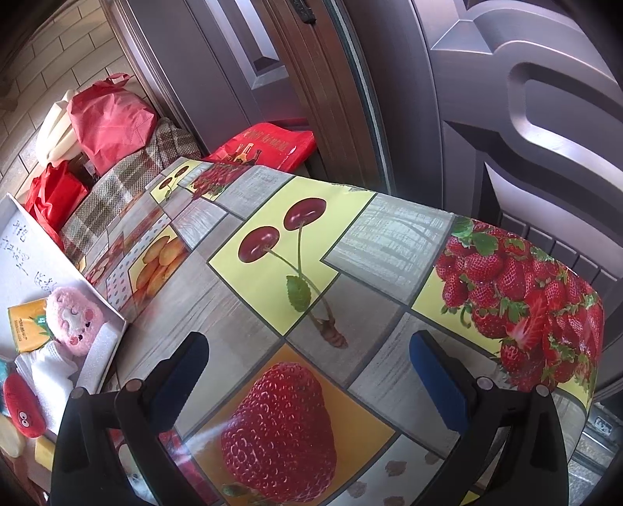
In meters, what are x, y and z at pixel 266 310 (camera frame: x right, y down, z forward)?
(-0.028, 0.031, 0.156)

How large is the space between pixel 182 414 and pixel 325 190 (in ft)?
0.706

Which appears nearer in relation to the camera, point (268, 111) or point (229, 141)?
point (268, 111)

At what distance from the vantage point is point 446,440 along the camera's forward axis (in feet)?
0.242

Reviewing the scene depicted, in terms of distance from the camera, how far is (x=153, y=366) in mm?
160

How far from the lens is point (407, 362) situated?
0.105 m

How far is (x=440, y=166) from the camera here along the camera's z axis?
35.1 cm

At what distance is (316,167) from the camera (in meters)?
0.590

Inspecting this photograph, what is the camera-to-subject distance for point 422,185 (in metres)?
0.407

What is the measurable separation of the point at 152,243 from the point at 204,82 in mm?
607

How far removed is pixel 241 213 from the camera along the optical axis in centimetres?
24.1

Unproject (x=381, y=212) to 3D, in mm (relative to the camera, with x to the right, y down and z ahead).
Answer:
(53, -37, 166)

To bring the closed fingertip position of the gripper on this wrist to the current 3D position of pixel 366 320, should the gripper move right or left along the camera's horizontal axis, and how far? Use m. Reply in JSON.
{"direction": "right", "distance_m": 0.031}

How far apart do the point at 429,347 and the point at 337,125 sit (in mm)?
317

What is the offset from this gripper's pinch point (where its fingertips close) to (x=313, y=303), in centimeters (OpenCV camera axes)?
(0.2, -1.2, 1.7)

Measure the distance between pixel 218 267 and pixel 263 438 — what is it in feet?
0.481

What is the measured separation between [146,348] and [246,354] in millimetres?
118

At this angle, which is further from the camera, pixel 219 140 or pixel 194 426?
pixel 219 140

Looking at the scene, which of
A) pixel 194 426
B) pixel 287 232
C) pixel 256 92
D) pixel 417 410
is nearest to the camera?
pixel 417 410

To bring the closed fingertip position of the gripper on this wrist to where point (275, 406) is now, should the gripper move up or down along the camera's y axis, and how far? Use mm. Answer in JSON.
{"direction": "down", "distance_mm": 42}

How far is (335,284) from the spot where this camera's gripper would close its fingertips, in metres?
0.034

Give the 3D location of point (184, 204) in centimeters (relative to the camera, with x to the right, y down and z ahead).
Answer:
(-19.1, -9.1, 32.7)

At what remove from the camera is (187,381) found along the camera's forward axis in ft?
0.264

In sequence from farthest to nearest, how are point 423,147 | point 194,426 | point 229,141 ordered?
point 229,141 → point 423,147 → point 194,426

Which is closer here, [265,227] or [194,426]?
[194,426]

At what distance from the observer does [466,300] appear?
10.7 centimetres

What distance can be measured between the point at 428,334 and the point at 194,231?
25.8 cm
